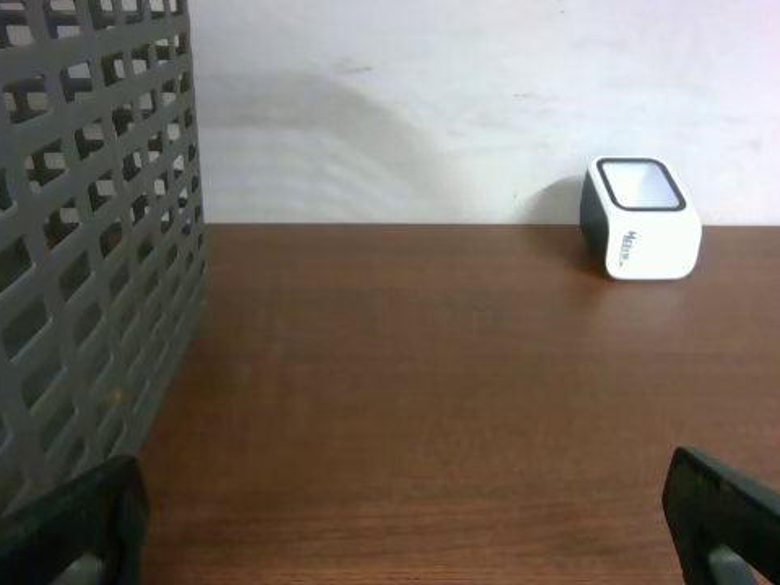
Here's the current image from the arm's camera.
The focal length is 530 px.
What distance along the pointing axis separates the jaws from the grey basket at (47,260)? Around 10.6 centimetres.
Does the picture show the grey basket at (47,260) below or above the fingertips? Above.
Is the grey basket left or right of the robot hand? Left.
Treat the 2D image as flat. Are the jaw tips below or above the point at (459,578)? Above.
